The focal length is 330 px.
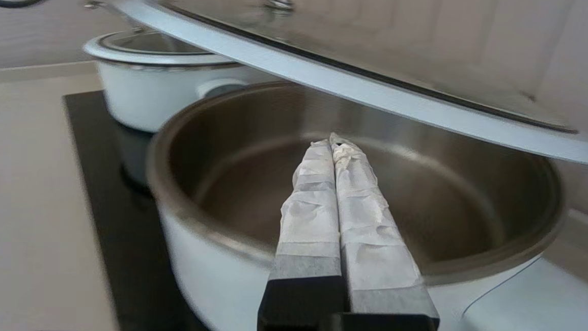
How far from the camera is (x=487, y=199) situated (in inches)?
12.11

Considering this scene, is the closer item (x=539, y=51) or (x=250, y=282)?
(x=250, y=282)

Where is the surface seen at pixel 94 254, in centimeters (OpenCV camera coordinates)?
(-18.2, 8.1, 30.4)

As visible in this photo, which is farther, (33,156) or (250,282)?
(33,156)

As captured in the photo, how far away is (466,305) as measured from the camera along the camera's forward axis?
0.570ft

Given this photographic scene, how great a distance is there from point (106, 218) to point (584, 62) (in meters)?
0.51

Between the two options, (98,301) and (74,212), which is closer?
(98,301)

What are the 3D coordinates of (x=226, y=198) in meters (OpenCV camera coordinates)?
(-0.070, 0.035, 0.346)

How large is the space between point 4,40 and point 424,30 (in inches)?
34.92

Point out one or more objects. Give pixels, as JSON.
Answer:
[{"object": "raised lid", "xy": [385, 93]}]

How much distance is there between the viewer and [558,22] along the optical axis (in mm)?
321

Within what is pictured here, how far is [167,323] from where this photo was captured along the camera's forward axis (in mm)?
243

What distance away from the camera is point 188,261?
8.35 inches

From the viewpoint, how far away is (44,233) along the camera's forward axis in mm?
326

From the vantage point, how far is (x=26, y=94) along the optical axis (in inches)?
27.36

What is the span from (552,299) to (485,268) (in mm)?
48

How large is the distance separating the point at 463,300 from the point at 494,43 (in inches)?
13.25

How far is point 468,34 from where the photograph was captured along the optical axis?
404 mm
